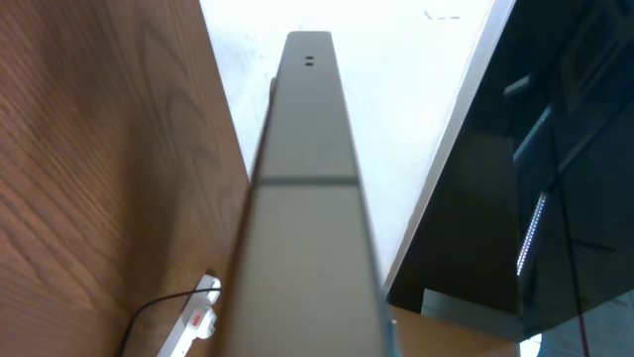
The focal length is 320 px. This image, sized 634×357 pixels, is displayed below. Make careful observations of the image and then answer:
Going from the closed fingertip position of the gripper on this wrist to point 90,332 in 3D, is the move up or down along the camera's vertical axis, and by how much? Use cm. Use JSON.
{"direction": "down", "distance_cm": 15.8}

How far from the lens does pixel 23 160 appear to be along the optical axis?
27.2 centimetres

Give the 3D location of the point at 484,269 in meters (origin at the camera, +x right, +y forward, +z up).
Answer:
(0.490, 0.949, -0.268)

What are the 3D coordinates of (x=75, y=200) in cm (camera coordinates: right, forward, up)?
(-25.2, 32.9, -2.3)

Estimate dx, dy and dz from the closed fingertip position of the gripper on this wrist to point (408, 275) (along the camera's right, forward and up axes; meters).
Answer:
(0.288, 0.944, -0.277)

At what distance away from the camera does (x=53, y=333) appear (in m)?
0.347

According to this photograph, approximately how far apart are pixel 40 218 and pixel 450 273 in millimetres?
994

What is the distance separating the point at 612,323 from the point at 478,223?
2.911m

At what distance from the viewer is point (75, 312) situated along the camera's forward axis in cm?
36.7

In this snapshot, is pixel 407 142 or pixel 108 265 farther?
pixel 407 142

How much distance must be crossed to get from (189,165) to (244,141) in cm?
15.2

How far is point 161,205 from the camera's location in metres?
0.464

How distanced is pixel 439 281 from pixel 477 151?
562mm

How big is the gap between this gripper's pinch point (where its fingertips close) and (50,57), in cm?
31.7

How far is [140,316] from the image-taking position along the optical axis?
0.484 metres

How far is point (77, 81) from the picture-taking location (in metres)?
0.298

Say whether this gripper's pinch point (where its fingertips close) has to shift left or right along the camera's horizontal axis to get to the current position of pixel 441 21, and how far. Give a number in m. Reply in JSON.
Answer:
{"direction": "right", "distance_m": 0.128}

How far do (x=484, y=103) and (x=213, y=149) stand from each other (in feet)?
1.559

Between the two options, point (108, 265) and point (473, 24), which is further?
point (108, 265)

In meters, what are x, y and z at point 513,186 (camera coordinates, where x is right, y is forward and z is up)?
(0.419, 0.691, -0.017)

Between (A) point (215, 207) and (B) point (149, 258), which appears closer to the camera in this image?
(B) point (149, 258)

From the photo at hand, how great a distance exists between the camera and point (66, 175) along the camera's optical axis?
12.27 inches

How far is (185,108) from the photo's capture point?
1.489 feet

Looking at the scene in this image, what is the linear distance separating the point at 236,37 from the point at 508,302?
1103mm

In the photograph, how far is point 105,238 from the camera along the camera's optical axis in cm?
37.9

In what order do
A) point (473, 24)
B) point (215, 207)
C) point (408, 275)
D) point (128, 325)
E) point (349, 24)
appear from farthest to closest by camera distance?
point (408, 275), point (215, 207), point (128, 325), point (349, 24), point (473, 24)

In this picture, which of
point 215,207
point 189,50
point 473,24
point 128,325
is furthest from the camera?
point 215,207
